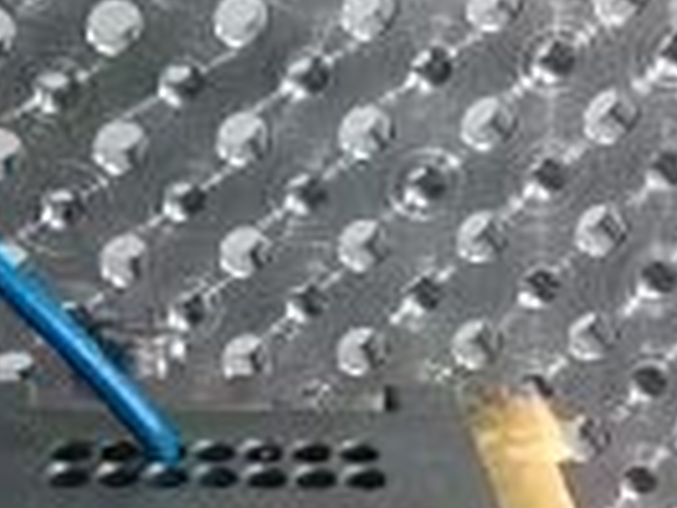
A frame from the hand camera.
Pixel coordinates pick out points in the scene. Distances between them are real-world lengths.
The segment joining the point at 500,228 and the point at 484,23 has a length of 4 centimeters.
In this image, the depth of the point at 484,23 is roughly 25 centimeters.
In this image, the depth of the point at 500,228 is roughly 26 centimeters.
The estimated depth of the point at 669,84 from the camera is 26 centimeters.
